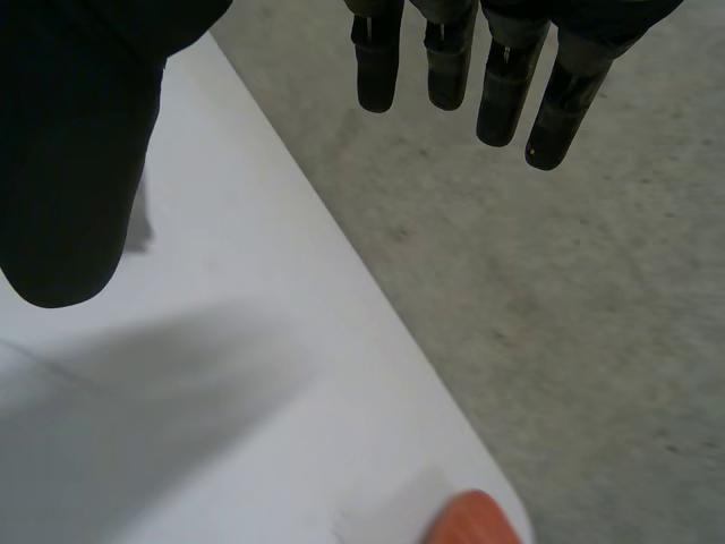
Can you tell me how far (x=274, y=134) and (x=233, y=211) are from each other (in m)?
0.310

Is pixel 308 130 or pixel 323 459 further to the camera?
pixel 308 130

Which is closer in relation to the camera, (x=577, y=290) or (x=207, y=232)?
(x=207, y=232)

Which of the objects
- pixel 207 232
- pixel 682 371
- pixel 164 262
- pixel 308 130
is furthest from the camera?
pixel 308 130

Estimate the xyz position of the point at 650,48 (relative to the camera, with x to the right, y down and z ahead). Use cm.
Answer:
(35.7, -26.9, 54.0)

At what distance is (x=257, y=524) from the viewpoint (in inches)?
9.79

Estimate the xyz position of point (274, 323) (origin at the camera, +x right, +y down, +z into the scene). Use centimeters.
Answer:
(-7.1, 4.7, 38.1)

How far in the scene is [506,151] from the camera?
0.606m

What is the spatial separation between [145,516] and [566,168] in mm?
584

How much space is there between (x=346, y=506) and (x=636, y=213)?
49.5 centimetres

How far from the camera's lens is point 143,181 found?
1.141 feet

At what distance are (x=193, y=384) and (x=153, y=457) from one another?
0.054 meters

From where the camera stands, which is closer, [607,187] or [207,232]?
[207,232]

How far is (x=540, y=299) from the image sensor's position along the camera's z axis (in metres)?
0.605

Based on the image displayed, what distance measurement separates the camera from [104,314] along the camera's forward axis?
24.9 cm

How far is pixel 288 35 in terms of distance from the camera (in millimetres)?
702

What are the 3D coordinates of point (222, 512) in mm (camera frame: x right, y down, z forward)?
(-72, 130, 235)

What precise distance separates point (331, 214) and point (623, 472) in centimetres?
54.2

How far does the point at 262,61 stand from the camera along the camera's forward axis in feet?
2.367

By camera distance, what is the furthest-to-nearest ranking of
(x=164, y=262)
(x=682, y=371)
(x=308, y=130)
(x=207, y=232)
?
(x=308, y=130) > (x=682, y=371) > (x=207, y=232) > (x=164, y=262)

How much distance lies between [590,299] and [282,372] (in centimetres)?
43.6

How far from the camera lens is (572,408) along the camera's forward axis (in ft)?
1.975

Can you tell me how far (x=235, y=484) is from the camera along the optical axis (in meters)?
0.252
